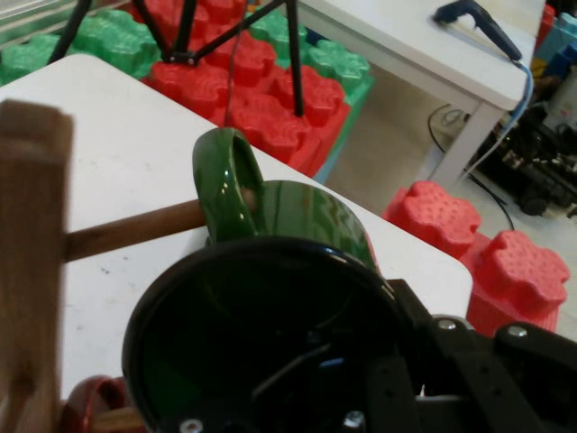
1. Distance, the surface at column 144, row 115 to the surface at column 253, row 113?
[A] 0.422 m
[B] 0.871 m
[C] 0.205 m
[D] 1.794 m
C
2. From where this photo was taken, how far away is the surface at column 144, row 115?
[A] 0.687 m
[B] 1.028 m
A
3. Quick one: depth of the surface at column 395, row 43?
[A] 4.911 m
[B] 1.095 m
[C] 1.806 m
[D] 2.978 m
B
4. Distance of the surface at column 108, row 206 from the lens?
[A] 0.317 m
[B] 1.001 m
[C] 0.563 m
C
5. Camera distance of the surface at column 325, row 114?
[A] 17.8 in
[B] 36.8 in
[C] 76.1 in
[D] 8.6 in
B
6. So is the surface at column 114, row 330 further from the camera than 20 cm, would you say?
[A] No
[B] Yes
B
